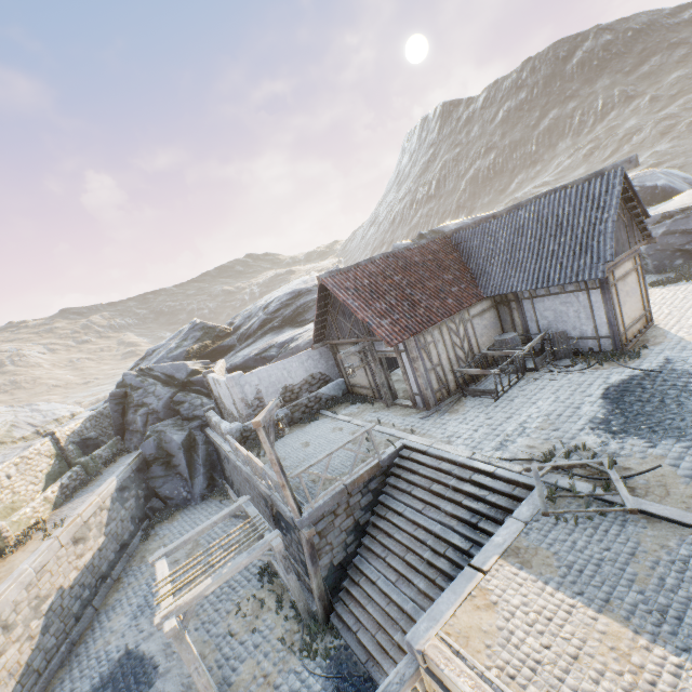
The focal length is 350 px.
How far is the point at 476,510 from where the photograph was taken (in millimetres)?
8297

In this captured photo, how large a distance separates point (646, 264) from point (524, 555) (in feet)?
69.6

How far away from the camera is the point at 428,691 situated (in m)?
5.39

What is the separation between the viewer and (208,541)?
15.6 meters

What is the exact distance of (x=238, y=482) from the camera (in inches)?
654

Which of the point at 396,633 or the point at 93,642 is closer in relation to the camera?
the point at 396,633

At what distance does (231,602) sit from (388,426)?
7.98 meters

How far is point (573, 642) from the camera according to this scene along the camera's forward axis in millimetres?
4699

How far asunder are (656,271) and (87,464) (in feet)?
111

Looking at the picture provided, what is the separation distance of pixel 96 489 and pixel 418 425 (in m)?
16.5

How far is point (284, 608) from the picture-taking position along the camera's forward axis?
10.8m

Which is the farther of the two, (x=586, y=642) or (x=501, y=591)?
(x=501, y=591)

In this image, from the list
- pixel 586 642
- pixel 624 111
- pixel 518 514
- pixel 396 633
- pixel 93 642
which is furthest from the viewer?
pixel 624 111

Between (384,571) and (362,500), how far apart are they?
6.25 ft

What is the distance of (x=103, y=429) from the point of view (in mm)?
23391

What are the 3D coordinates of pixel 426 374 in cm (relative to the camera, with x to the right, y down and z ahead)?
(294, 104, 1261)

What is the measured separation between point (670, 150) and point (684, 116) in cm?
1418

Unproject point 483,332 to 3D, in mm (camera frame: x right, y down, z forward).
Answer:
(5752, -564, 14438)

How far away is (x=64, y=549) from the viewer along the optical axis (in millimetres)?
13508

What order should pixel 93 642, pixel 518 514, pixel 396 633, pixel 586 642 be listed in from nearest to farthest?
pixel 586 642, pixel 518 514, pixel 396 633, pixel 93 642

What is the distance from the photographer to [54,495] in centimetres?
1694

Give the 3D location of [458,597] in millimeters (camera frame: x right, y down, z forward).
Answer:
(1899, 4226, 5816)

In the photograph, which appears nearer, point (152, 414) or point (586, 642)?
point (586, 642)
